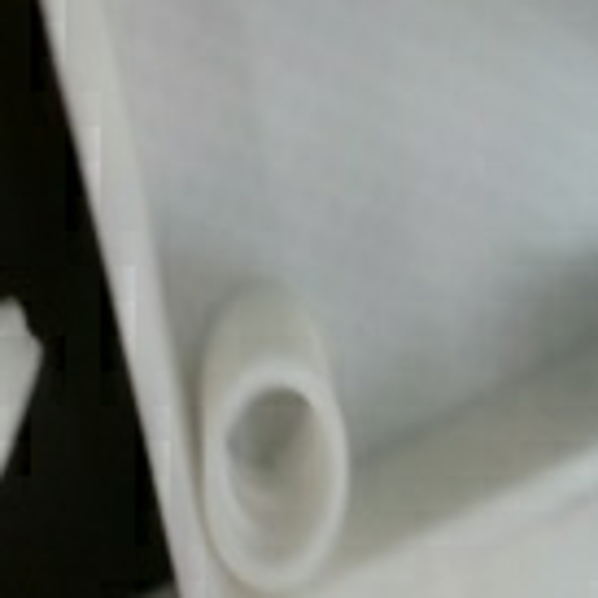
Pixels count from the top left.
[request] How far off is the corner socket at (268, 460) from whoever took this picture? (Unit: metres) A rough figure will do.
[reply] 0.17
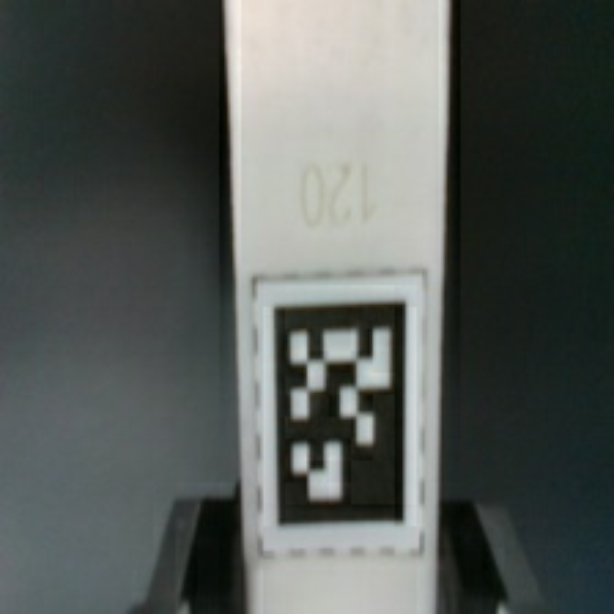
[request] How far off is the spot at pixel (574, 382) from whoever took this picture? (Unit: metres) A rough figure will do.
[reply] 0.13
